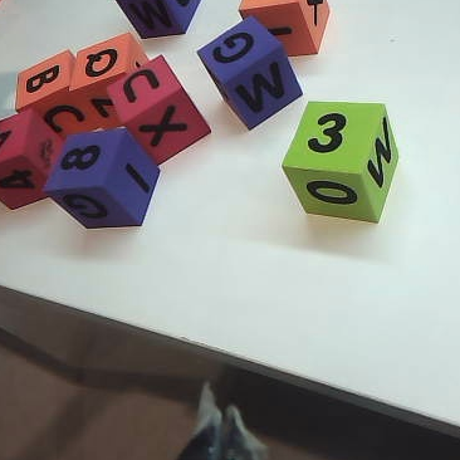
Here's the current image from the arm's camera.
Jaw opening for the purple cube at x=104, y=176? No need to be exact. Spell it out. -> Seven centimetres
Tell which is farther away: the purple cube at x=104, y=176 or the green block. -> The purple cube
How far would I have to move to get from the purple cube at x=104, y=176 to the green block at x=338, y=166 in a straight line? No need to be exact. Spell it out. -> Sixteen centimetres
